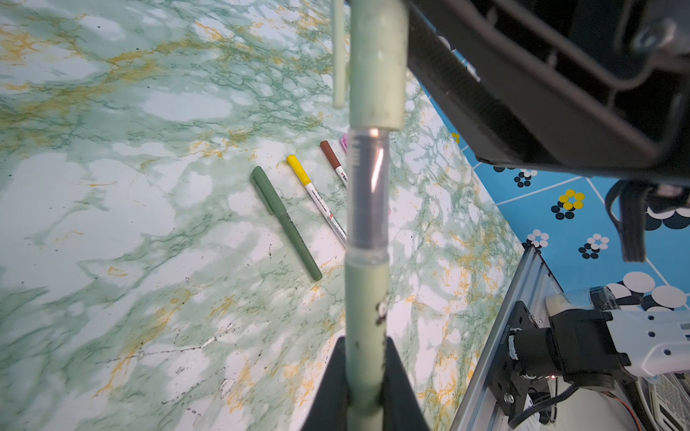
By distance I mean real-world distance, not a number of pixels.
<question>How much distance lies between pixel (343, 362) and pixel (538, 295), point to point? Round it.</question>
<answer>Approximately 64 centimeters.</answer>
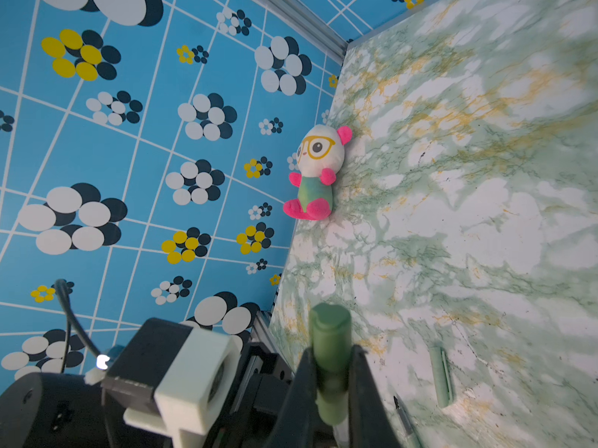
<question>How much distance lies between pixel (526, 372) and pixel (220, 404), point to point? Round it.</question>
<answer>Approximately 27 centimeters.</answer>
